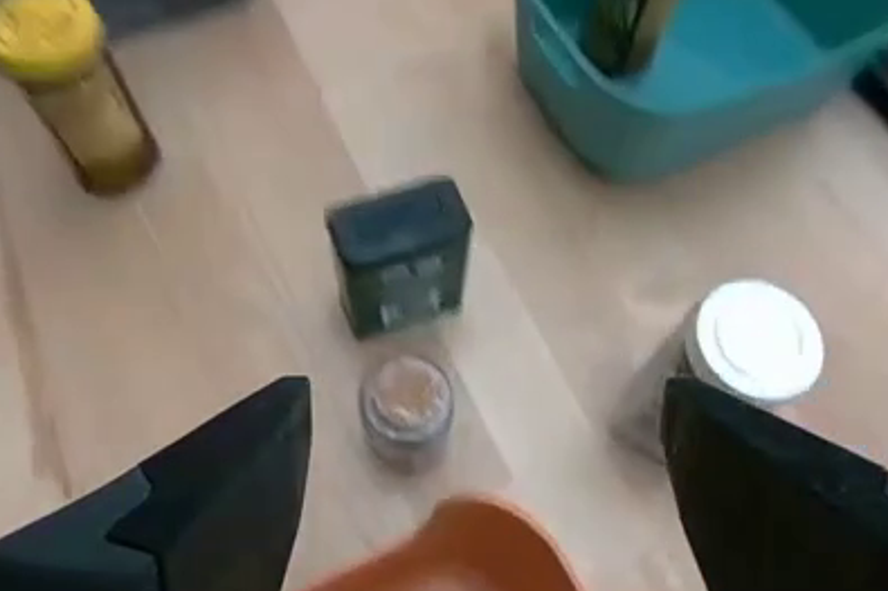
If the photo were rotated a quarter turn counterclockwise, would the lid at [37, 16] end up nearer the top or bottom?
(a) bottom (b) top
(a)
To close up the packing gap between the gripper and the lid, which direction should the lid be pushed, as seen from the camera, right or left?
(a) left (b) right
(b)
